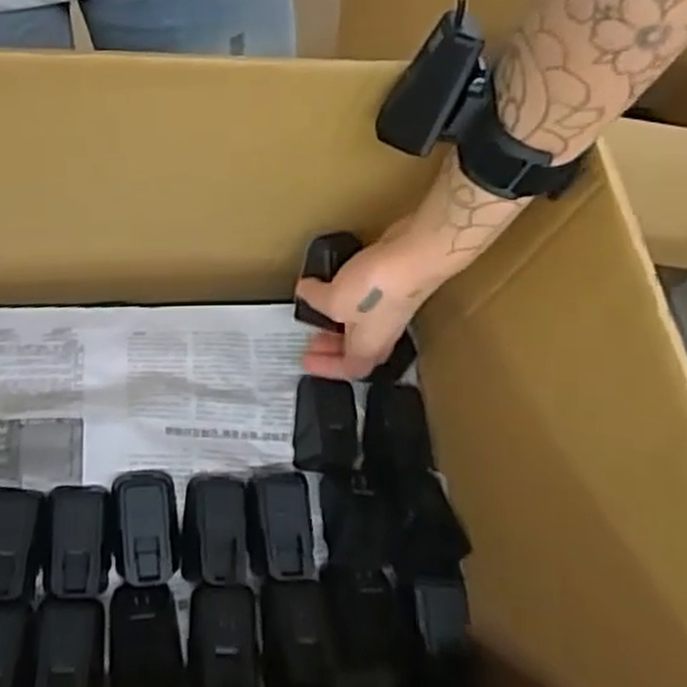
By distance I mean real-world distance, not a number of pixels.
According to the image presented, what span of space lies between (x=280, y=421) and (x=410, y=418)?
0.094 m

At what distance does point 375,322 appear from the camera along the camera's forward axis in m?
0.488

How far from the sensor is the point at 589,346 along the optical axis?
423 millimetres

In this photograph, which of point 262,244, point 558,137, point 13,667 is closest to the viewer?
point 558,137

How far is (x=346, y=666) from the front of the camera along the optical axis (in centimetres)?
51.4

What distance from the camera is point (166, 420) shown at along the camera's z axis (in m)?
0.553

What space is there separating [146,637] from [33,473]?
0.127 meters

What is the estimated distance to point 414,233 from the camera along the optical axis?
17.60 inches

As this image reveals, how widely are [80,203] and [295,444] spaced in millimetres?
245

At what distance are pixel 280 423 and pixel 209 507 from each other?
0.095m

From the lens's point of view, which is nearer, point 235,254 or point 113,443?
point 113,443

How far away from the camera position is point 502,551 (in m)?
0.520

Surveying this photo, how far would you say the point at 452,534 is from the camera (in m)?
0.562

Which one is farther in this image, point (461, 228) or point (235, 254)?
point (235, 254)

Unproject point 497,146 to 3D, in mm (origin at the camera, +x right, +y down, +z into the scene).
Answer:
(71, -96, 386)

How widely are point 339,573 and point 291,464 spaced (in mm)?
84

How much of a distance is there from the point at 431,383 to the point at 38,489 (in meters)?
0.288

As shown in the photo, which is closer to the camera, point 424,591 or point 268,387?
point 424,591

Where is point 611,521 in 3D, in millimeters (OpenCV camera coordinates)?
(123, 82, 420)

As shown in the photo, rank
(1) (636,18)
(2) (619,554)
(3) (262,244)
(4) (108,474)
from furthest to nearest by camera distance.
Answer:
1. (3) (262,244)
2. (4) (108,474)
3. (2) (619,554)
4. (1) (636,18)

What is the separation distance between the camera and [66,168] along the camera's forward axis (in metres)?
0.560

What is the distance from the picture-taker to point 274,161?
1.890 feet

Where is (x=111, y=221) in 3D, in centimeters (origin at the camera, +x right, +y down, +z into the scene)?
(-18.2, -9.6, 58.0)
